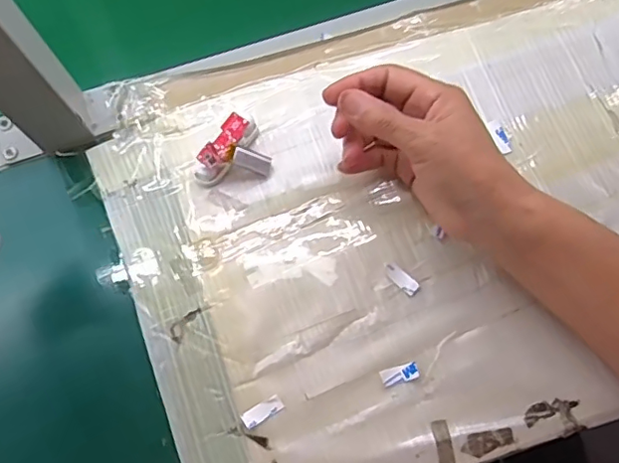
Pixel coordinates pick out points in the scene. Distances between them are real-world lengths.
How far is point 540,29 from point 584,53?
0.038 meters

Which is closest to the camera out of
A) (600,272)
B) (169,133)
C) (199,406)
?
(600,272)

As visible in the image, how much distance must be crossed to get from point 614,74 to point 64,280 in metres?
0.460

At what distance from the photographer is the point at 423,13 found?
445mm

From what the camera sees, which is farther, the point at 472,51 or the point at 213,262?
the point at 472,51

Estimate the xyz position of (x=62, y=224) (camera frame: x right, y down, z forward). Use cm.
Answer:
(-19.8, -0.6, 44.8)

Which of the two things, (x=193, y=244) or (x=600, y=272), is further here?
(x=193, y=244)

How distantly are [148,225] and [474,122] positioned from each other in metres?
0.232

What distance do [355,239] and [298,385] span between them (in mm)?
106

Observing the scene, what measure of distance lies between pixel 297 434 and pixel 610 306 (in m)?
0.202

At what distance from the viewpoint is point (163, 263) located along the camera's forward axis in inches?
15.34

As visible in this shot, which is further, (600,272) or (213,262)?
(213,262)

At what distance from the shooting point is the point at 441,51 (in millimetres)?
440

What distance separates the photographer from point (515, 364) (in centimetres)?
36.7

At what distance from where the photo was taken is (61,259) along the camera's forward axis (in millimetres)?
448

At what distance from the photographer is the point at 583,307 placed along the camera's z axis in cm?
33.2

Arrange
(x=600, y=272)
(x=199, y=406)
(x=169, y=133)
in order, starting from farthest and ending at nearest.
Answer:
(x=169, y=133) → (x=199, y=406) → (x=600, y=272)

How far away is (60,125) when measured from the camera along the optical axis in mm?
392

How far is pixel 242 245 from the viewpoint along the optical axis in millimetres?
394

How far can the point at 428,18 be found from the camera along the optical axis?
44.4cm

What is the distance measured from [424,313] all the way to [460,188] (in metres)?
0.094

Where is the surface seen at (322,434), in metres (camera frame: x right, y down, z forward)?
(0.008, 0.129, 0.353)

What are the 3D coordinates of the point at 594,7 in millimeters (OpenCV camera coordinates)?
(228, -180, 448)
